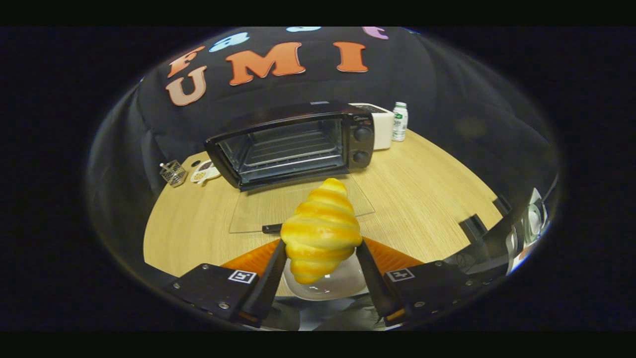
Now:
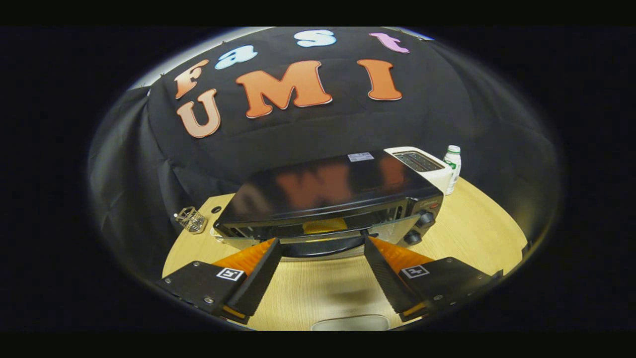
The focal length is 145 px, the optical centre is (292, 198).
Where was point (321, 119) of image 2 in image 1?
[293, 85]
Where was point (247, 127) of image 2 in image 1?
[229, 93]
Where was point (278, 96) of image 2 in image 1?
[260, 68]
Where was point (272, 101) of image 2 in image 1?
[254, 72]
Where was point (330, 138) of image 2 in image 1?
[299, 100]
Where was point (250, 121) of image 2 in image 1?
[232, 88]
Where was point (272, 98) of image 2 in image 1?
[254, 70]
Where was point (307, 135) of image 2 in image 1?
[279, 97]
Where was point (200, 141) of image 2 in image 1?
[183, 108]
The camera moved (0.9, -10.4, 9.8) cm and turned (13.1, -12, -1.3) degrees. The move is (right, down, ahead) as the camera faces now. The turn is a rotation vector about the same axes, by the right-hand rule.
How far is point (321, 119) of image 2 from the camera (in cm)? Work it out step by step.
Match in image 1: (293, 85)
Lens distortion: too large to triangulate
Depth ~ 49.6 cm
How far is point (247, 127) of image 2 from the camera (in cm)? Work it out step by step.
Match in image 1: (229, 93)
Lens distortion: too large to triangulate
Depth ~ 56.5 cm
